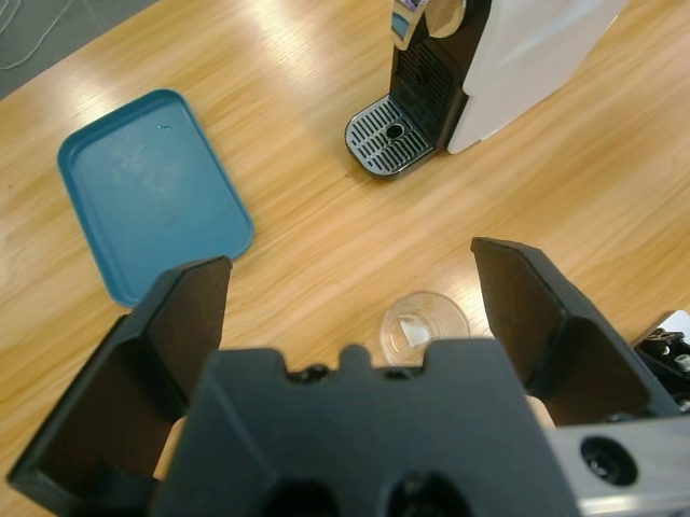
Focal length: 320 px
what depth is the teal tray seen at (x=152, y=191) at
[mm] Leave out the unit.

372

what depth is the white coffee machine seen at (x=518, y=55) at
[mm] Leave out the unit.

249

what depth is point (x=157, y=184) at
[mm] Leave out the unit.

373

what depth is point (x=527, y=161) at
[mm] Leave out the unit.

368

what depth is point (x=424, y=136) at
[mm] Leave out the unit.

348

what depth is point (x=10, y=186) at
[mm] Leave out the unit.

380

